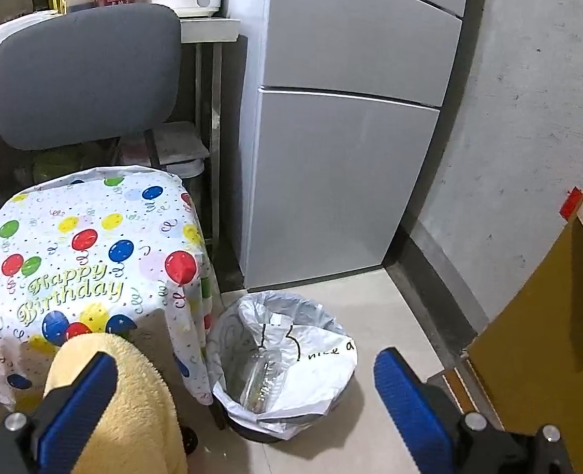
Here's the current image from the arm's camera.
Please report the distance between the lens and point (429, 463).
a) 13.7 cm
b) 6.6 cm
b

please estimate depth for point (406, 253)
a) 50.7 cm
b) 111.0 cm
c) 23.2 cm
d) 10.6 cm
b

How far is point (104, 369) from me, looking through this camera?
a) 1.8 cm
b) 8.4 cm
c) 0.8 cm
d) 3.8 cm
b

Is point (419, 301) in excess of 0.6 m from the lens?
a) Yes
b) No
a

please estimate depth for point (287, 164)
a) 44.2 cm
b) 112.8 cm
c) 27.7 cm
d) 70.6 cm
d

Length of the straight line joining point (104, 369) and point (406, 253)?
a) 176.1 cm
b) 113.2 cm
b

